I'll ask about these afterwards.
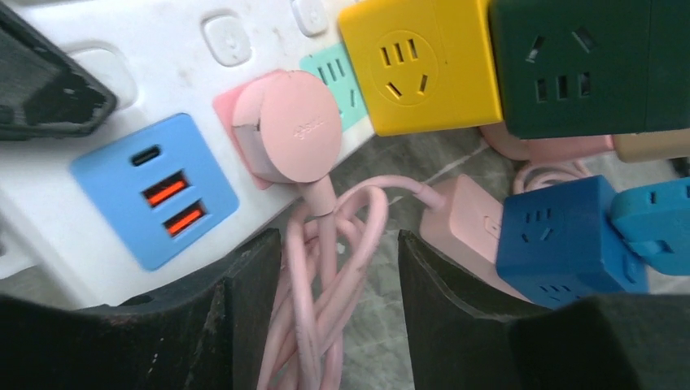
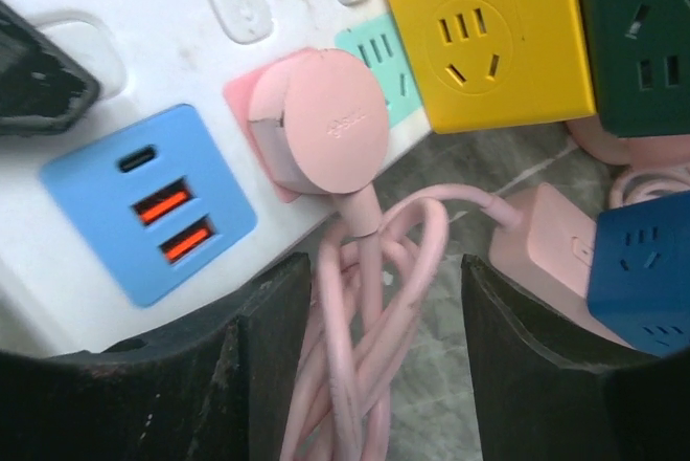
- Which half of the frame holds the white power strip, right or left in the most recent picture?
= left
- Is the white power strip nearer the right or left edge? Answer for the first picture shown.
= left
